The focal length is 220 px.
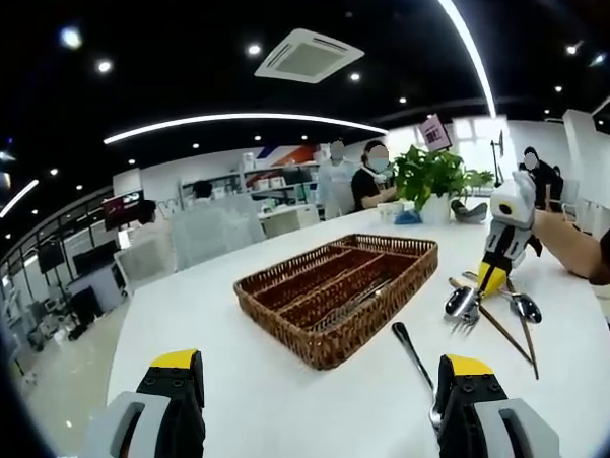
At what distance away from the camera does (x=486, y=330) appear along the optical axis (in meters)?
0.170

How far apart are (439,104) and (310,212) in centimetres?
370.7

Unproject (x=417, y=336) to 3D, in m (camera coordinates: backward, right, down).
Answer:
(-0.210, 0.136, 0.128)

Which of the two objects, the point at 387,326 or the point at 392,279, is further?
the point at 392,279

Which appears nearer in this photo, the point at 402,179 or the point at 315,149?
the point at 402,179

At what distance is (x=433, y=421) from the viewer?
0.094 metres

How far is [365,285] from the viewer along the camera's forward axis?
355 millimetres

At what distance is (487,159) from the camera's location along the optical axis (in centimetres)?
324.1

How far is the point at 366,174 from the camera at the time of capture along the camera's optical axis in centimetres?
161.6

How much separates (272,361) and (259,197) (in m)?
5.084

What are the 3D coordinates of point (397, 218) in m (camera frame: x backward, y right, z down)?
(-0.848, 0.387, -0.049)

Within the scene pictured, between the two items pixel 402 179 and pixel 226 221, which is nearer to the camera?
pixel 402 179

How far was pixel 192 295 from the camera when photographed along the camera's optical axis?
49.8 centimetres

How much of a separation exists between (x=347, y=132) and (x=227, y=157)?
336.4 centimetres

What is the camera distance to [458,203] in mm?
725

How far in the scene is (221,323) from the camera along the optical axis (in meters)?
0.337

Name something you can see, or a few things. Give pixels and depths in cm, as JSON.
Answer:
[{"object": "fork", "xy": [414, 362], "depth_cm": 17.3}, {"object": "spoon", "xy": [460, 303], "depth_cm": 21.9}]

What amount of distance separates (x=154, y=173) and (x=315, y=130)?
4303 mm
